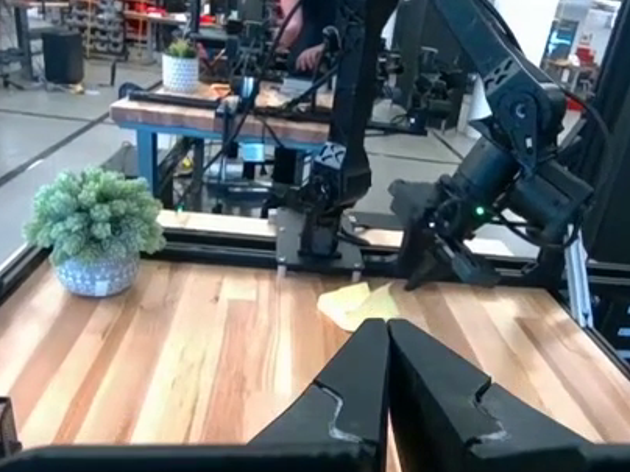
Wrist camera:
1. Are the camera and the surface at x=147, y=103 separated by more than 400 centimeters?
nope
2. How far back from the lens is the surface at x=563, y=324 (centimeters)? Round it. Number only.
69
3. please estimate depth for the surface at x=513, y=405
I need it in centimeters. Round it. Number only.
7
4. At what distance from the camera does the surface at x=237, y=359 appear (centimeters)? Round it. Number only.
55
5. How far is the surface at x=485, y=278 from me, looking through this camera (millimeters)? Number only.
631
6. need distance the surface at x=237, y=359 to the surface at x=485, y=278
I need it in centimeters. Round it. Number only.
32
